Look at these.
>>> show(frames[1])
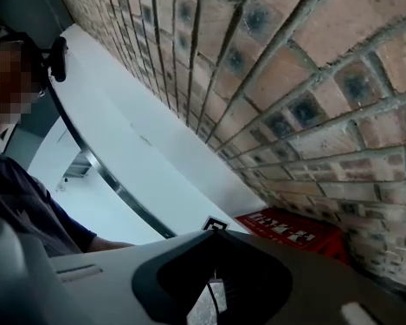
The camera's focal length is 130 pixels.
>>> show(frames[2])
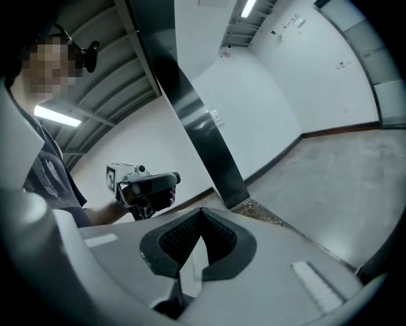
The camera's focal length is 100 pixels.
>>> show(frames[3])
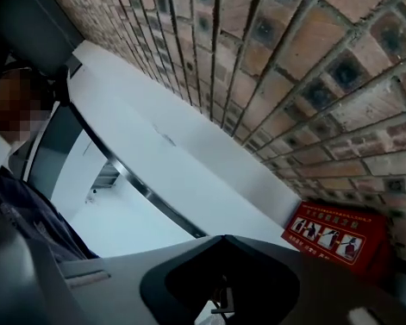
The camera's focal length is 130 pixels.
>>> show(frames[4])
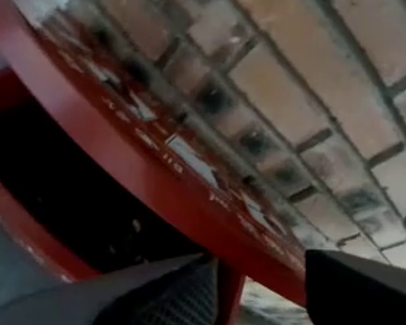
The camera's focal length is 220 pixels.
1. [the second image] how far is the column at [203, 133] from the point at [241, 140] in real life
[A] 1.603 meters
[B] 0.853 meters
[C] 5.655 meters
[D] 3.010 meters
[B] 0.853 meters
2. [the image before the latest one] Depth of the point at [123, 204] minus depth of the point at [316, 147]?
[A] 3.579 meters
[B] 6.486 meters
[A] 3.579 meters
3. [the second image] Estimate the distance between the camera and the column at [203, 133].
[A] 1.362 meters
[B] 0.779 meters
[A] 1.362 meters
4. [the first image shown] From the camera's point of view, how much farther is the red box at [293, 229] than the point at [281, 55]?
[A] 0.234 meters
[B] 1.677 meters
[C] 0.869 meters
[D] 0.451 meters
[A] 0.234 meters
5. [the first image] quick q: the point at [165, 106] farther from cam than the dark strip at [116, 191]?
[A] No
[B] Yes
[A] No
